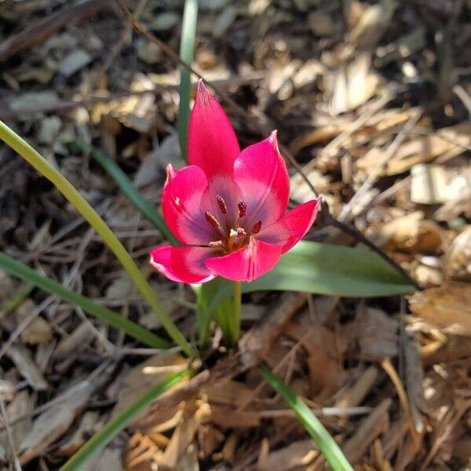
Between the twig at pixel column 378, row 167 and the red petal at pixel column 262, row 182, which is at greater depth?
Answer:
The twig is deeper.
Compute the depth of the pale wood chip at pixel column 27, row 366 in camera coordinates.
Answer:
About 37.4 cm.
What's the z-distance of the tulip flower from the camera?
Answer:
I'd say 31.5 cm.
